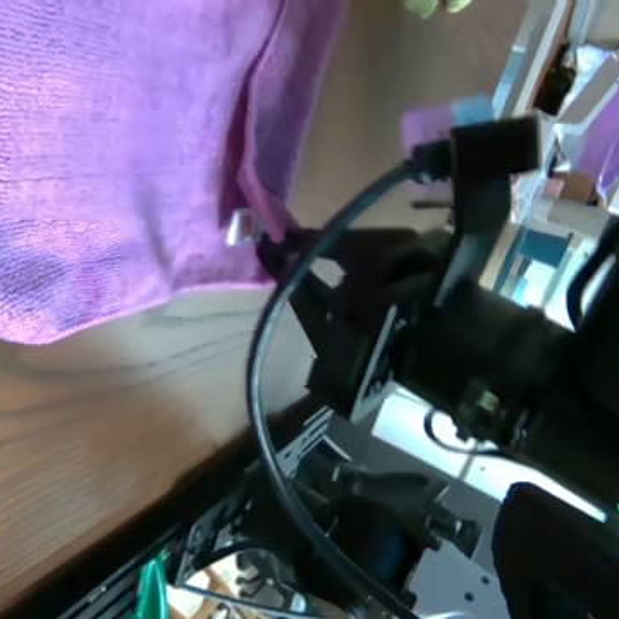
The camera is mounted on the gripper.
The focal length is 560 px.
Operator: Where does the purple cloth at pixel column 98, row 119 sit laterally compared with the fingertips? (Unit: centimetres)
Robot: Roughly 5.0 centimetres left for the purple cloth at pixel column 98, row 119.
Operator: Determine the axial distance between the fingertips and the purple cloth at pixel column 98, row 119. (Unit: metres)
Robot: Approximately 0.147 metres.
